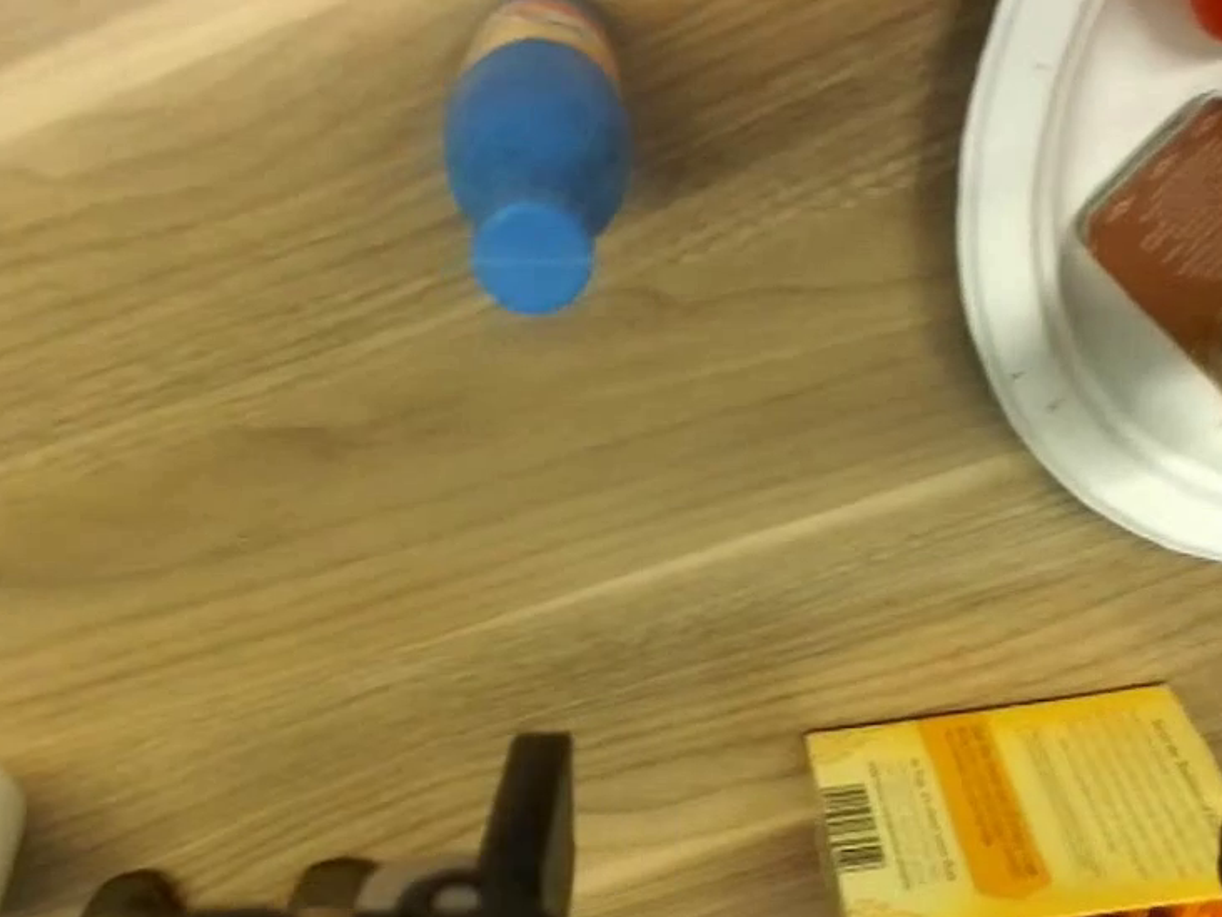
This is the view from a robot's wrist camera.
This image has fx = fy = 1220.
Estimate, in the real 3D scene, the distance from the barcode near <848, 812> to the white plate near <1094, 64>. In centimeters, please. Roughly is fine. Approximately 20 cm.
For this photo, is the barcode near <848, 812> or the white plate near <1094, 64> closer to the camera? The white plate is closer.
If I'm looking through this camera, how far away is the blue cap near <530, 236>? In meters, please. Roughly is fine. The camera is 0.17 m from the blue cap near <530, 236>.
